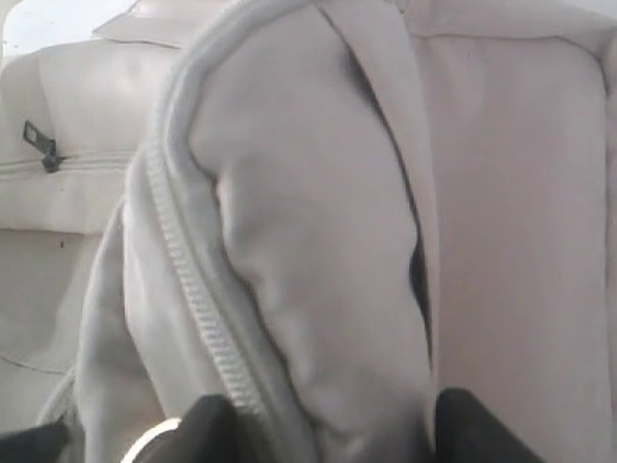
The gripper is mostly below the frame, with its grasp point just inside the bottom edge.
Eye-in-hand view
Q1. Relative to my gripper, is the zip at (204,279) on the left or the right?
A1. left

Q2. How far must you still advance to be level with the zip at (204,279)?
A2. about 11 mm

